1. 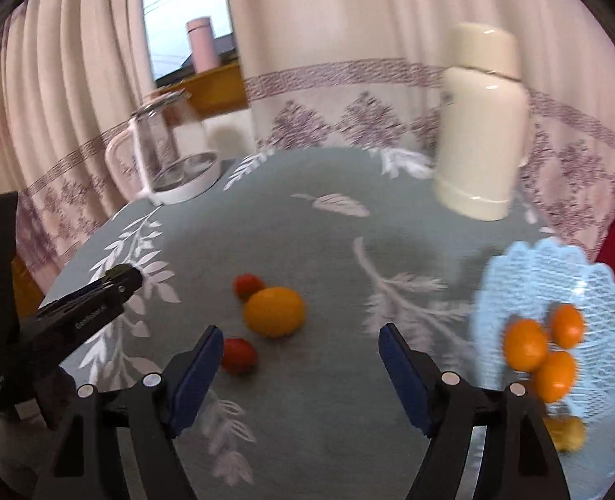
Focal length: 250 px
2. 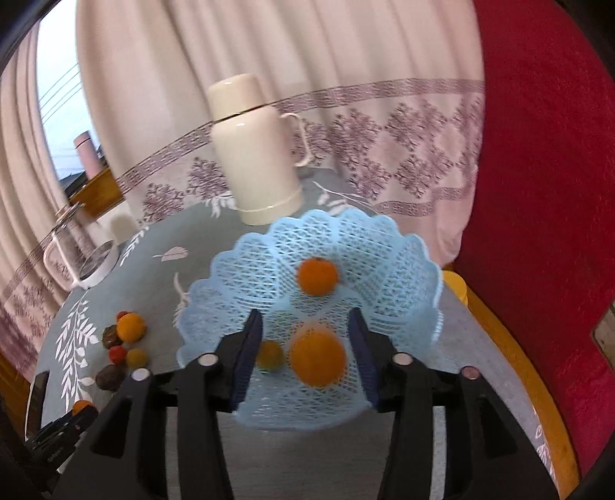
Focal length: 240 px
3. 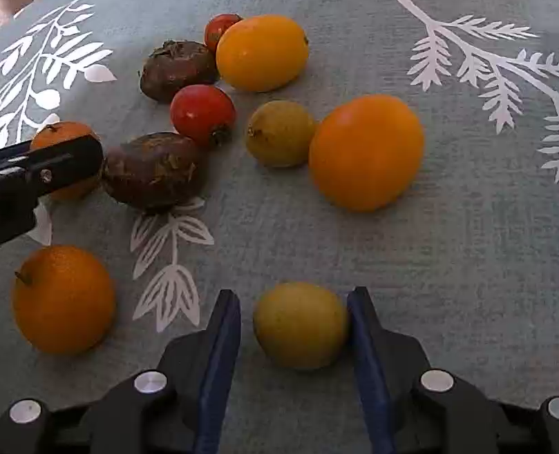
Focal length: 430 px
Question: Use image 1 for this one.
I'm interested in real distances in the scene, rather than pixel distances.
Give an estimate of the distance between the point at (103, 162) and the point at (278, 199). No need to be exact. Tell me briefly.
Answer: Roughly 66 centimeters in a straight line.

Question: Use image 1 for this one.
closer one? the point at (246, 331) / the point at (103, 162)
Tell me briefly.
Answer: The point at (246, 331) is closest.

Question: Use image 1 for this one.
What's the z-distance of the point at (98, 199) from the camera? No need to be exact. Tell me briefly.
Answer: I'd say 63 centimeters.

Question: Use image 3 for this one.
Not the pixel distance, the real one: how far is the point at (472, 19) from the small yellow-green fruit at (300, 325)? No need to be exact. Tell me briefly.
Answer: About 19 centimeters, straight-line.

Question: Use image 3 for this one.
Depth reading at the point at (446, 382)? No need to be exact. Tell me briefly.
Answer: It's roughly 8 centimeters from the lens.

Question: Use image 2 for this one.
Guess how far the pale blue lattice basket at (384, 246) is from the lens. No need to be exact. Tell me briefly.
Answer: Roughly 22 centimeters.

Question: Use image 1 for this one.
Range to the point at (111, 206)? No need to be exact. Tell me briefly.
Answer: 63 centimeters or so.

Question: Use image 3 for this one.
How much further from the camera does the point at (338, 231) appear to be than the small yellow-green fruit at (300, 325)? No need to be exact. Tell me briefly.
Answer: About 4 centimeters further away.

